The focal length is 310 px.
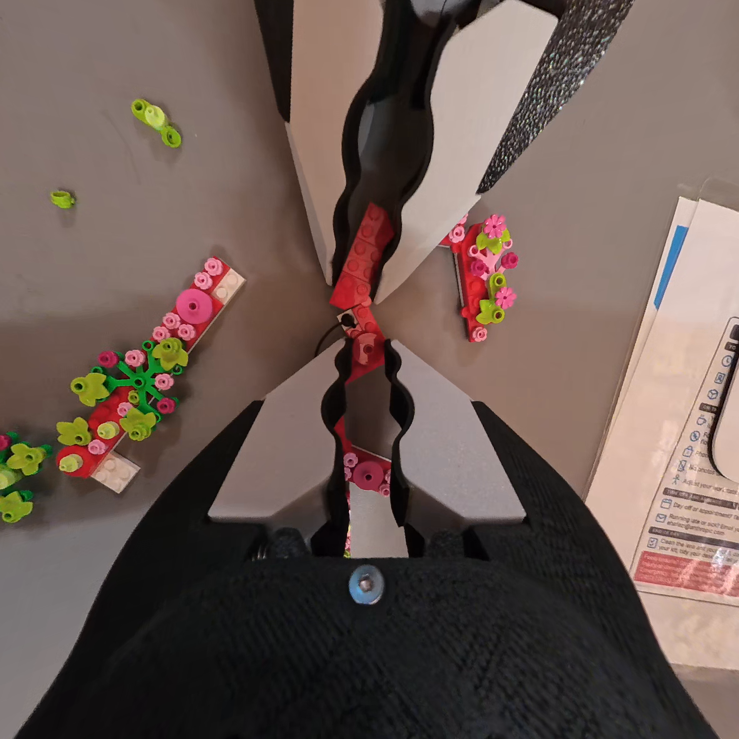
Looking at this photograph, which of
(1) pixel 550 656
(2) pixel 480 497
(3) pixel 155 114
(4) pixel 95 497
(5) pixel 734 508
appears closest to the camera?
(1) pixel 550 656

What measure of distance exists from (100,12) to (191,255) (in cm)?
10.0

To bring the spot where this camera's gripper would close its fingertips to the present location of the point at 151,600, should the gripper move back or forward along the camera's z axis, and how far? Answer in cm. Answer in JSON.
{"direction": "back", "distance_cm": 10.1}

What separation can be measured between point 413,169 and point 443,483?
147 mm

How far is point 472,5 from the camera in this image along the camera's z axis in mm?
92

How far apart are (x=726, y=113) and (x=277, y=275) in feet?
0.794

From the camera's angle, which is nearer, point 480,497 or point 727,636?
point 480,497

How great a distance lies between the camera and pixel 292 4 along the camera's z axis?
82 mm

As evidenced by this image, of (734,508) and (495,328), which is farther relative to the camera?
(734,508)

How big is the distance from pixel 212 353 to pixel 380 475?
107 millimetres

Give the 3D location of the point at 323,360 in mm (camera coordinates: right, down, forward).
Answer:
(-17, -3, 116)

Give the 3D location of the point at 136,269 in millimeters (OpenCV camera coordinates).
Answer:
(-111, -48, 148)

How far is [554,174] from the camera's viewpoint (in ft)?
0.513

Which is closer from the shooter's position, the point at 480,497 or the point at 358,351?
the point at 480,497

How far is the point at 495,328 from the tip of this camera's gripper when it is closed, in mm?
71

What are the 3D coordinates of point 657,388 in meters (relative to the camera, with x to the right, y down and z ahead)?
(0.168, 0.011, 0.181)

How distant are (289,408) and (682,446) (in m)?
0.238

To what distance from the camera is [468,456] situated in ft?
0.253

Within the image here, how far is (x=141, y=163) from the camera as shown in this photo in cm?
14.0

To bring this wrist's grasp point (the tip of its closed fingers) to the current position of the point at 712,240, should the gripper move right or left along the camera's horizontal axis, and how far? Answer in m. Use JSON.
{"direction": "right", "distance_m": 0.187}

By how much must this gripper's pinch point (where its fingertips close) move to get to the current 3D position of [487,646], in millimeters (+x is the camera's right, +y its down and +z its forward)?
(17, 52, -110)

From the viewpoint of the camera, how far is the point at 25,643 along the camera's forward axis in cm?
17.5

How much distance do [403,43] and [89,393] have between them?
0.210 m

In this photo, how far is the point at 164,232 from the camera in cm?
14.6

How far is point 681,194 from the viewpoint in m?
0.163

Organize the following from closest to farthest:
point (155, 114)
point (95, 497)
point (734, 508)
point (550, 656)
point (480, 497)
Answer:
point (550, 656), point (480, 497), point (155, 114), point (95, 497), point (734, 508)

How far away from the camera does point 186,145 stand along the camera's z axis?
141mm
